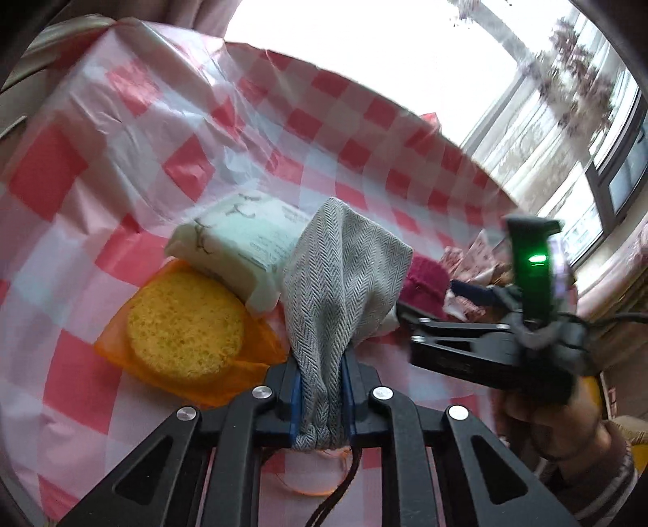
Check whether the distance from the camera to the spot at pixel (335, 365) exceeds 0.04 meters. Yep
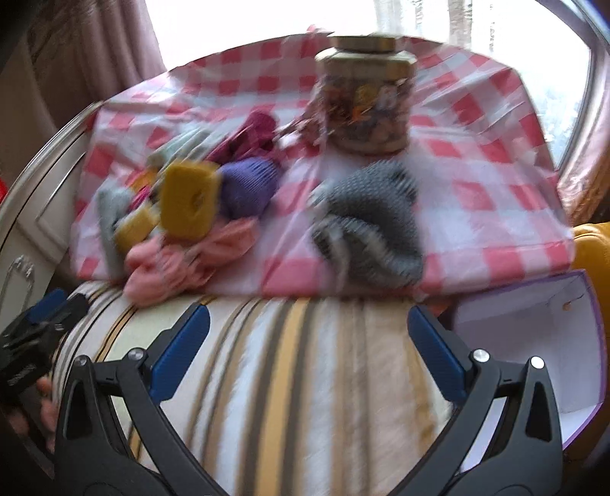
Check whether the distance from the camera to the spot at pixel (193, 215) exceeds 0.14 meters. Yep
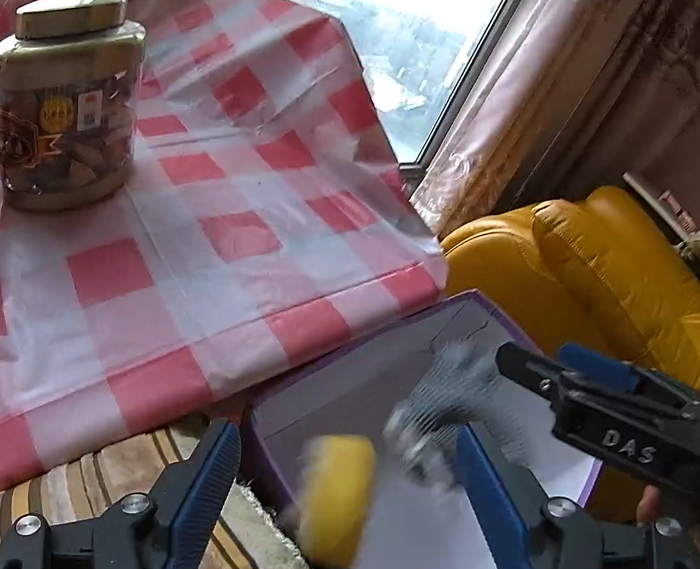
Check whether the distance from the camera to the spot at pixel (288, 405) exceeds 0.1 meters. Yep
